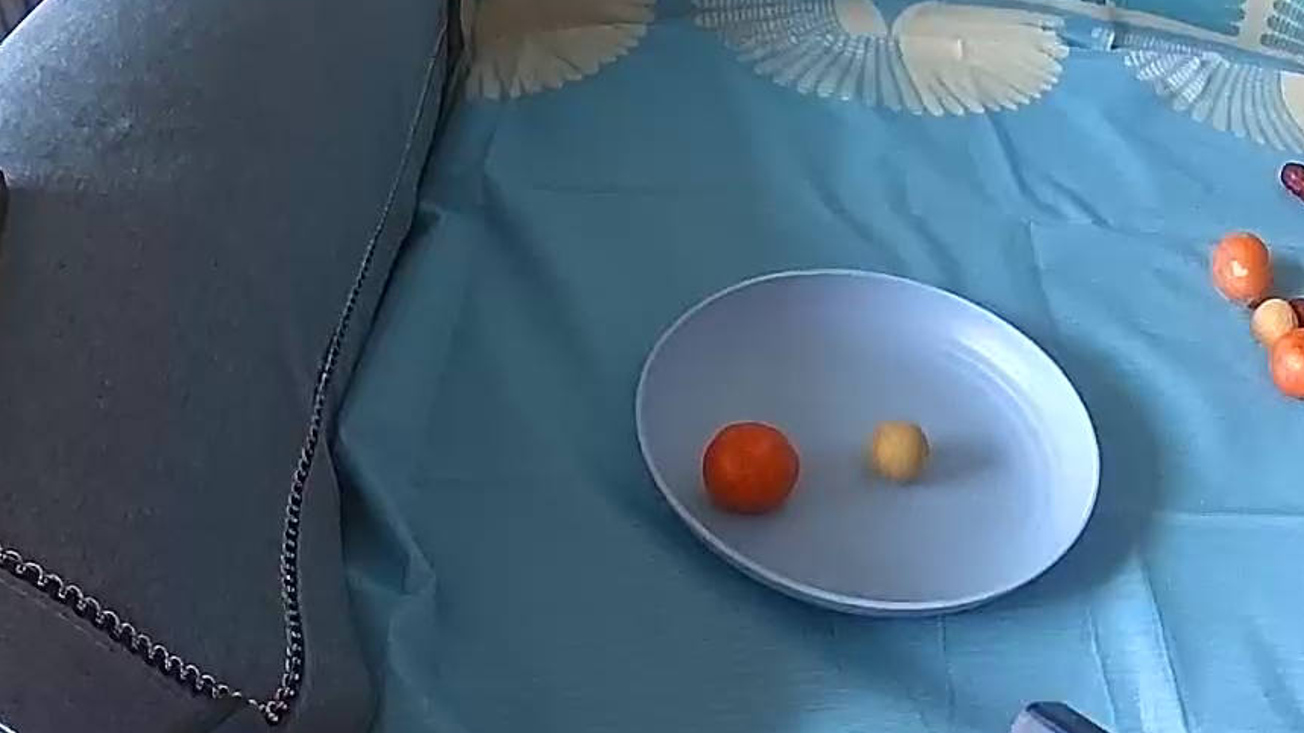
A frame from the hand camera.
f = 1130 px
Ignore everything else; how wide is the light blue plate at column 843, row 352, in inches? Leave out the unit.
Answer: 7.7
